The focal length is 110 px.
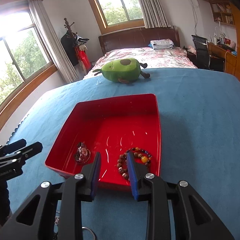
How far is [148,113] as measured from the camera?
0.329 meters

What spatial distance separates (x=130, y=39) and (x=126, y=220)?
2725 mm

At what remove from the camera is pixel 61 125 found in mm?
401

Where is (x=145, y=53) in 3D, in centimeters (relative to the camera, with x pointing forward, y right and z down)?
(178.3, 47.4, -120.7)

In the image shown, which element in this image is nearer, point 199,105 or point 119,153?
point 119,153

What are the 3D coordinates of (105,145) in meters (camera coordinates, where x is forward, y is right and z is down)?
(0.290, -0.037, 0.067)

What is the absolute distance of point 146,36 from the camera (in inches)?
75.34

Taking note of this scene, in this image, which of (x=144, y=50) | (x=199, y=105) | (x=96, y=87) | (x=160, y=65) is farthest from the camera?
(x=144, y=50)

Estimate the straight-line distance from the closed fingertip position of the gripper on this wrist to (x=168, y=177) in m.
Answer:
0.146

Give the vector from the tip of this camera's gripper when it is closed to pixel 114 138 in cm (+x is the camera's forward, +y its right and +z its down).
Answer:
(17.3, -0.9, 0.6)

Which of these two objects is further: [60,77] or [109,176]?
[60,77]

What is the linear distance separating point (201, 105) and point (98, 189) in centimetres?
37.8

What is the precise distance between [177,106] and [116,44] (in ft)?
8.233

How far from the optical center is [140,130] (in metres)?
0.300

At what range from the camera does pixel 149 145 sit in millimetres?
260

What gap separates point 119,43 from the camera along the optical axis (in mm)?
2146

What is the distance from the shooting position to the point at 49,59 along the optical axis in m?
1.538

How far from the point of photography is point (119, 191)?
0.655 ft

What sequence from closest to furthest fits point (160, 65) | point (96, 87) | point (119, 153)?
point (119, 153), point (96, 87), point (160, 65)

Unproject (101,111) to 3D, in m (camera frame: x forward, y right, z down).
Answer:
(0.359, -0.060, -0.028)

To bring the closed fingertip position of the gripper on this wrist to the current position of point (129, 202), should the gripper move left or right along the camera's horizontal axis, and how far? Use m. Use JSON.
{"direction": "right", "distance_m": 0.027}

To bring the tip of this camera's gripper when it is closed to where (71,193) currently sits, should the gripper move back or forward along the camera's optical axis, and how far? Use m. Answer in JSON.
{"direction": "back", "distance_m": 0.072}

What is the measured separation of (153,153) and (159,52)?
205.3 centimetres

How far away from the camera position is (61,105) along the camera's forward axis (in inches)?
20.84

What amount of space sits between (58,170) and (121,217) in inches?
6.31

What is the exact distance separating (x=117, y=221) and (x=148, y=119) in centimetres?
26.9

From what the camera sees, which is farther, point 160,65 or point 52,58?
point 52,58
